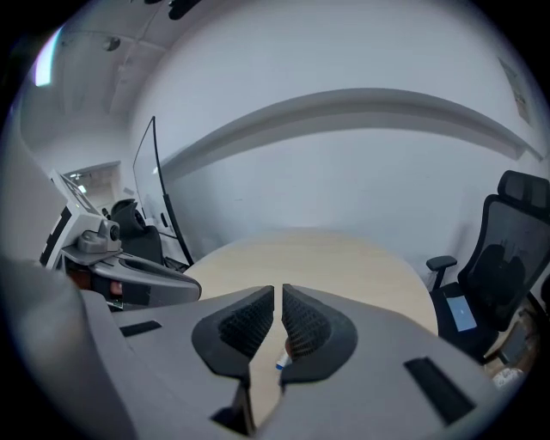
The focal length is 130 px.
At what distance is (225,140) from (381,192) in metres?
1.122

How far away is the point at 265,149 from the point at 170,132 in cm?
99.1

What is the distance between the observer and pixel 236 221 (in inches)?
42.61

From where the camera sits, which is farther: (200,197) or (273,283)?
(200,197)

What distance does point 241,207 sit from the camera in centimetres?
101.6

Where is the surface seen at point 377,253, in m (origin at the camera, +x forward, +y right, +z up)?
(0.473, 0.433, -0.143)

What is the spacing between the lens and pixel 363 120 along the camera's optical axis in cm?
53.6

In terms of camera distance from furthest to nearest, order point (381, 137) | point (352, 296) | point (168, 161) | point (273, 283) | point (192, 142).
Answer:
point (168, 161)
point (192, 142)
point (381, 137)
point (273, 283)
point (352, 296)

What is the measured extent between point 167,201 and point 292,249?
0.891 meters

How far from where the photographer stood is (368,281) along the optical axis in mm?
356

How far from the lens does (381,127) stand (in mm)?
512

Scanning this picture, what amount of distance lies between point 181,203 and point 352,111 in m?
1.775

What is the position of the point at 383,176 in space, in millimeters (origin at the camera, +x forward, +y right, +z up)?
(598, 603, 247)

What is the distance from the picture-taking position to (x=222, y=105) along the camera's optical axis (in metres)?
0.644

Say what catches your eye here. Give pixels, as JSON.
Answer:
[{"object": "pen", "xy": [281, 361]}]

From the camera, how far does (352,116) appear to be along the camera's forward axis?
0.550m

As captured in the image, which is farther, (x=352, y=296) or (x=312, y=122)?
(x=312, y=122)

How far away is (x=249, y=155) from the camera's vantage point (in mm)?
843
